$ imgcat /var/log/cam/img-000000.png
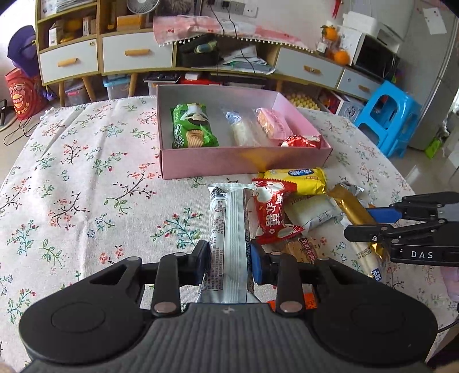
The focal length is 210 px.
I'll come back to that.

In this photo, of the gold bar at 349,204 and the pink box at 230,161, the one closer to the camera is the gold bar.
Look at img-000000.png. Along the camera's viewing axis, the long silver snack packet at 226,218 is 16 cm out.
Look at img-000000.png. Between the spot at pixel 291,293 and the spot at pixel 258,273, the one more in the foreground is the spot at pixel 291,293.
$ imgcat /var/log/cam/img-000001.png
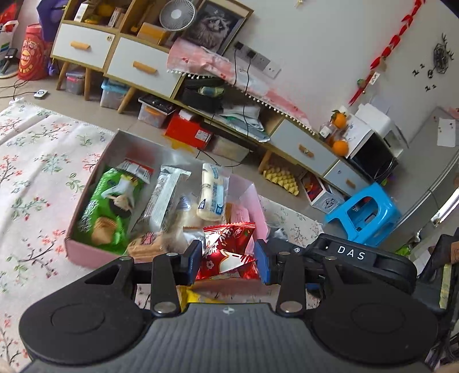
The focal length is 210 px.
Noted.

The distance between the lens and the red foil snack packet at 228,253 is 14 cm.
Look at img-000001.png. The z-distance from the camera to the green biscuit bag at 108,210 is 19 cm.
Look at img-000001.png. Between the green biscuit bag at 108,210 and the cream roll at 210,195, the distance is 15 cm.
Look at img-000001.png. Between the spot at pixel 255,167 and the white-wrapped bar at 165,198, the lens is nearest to the white-wrapped bar at 165,198.
